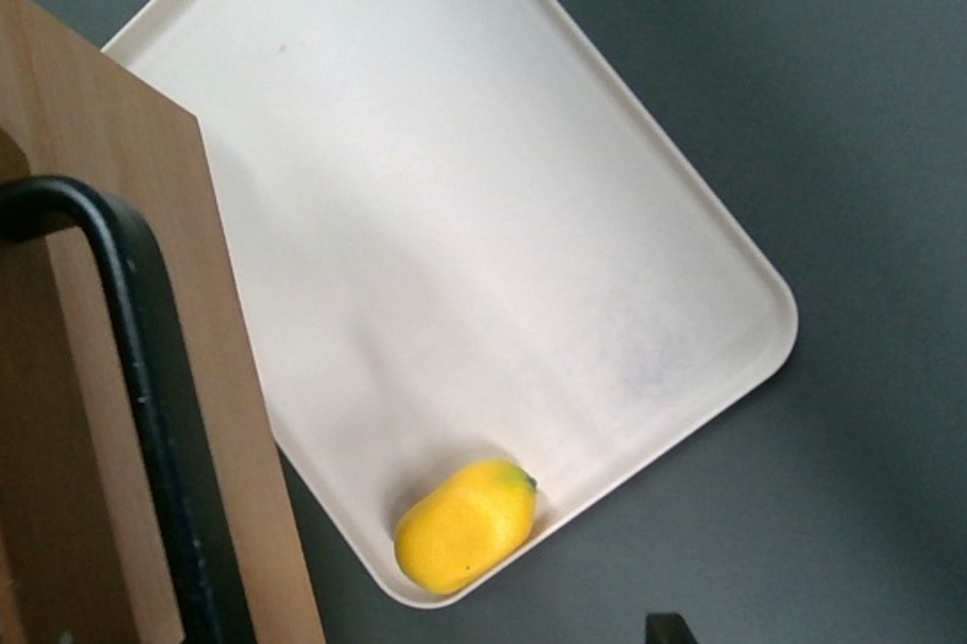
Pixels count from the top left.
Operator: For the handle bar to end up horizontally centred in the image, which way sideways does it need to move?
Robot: right
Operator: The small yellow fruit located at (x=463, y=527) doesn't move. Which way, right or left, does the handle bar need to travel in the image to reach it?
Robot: right
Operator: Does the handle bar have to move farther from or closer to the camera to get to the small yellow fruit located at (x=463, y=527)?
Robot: farther
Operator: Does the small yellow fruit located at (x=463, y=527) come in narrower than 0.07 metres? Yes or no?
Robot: Yes.
